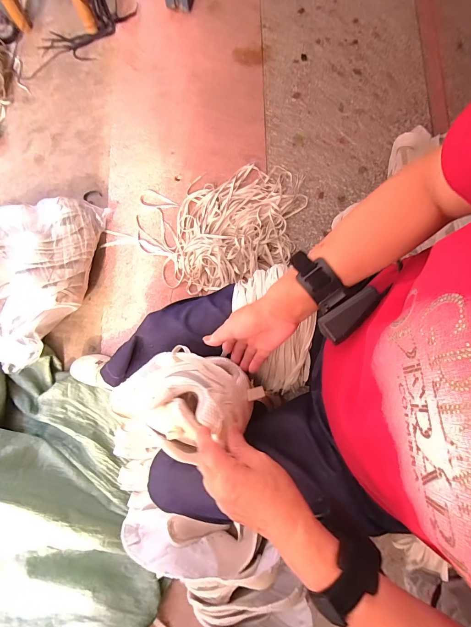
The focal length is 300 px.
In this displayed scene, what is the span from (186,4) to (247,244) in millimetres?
911

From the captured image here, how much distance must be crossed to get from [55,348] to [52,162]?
0.621 m

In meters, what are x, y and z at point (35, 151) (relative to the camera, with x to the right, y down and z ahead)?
(-0.672, -0.544, 1.021)

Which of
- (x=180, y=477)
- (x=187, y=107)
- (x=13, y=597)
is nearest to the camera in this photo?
(x=180, y=477)

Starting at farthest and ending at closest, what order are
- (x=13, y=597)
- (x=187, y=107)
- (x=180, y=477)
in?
(x=187, y=107) → (x=13, y=597) → (x=180, y=477)

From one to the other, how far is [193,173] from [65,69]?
2.047 feet

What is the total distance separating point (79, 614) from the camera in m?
0.698

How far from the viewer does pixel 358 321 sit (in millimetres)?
321

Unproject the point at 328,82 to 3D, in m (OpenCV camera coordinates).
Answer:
(0.320, -0.795, 1.044)

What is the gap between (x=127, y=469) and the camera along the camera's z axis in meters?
0.722

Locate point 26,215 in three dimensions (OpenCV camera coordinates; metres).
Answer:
(-0.557, -0.262, 0.810)

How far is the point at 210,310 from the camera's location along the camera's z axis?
45.9 centimetres

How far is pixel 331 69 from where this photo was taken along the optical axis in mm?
1046

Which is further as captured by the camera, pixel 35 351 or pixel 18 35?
pixel 18 35

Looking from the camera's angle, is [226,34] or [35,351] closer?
[35,351]

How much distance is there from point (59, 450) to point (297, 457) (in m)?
0.675

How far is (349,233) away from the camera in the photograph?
31.2 cm

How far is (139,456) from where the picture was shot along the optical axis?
0.711m

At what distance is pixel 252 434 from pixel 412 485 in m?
0.252

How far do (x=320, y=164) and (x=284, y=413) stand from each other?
32.65 inches

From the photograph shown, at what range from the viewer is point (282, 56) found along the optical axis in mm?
1055

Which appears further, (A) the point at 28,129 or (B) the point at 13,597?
(A) the point at 28,129

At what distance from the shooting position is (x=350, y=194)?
0.941 m
